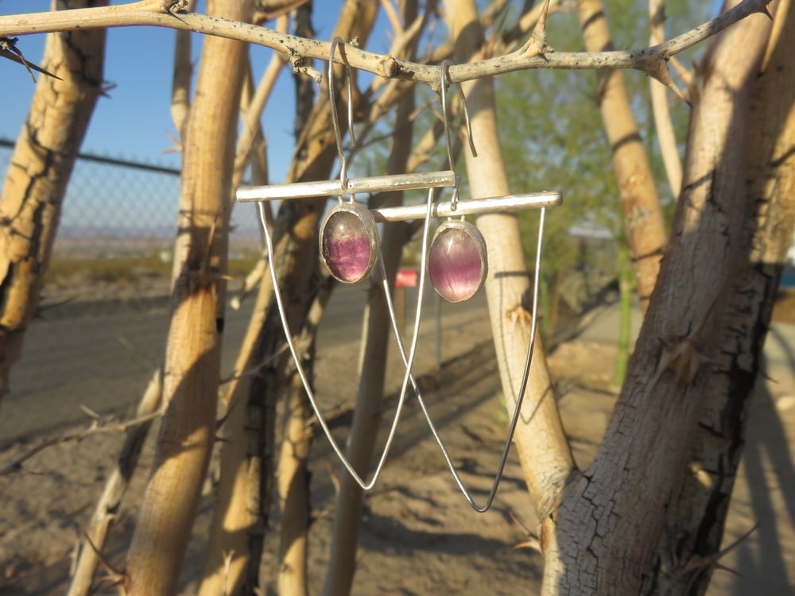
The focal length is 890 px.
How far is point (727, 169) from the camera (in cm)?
18.0
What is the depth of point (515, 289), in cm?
18.2
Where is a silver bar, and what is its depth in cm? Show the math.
Position in the image: (350, 187)
Edges: (236, 195), (454, 178)
Apparent size = √((454 - 236)² + (195 - 178)²) = 219 px
Physical size ≈ 3.3 cm
Depth = focal length × physical size / apparent size = 890 × 3.3 / 219 = 13.4 cm
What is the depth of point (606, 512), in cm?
16.4
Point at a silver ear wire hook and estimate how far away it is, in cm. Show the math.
Position in the image: (335, 109)
Edges: (336, 37), (344, 190)
Apparent size = √((344 - 336)² + (190 - 37)²) = 153 px
Physical size ≈ 2.3 cm
Depth = focal length × physical size / apparent size = 890 × 2.3 / 153 = 13.4 cm
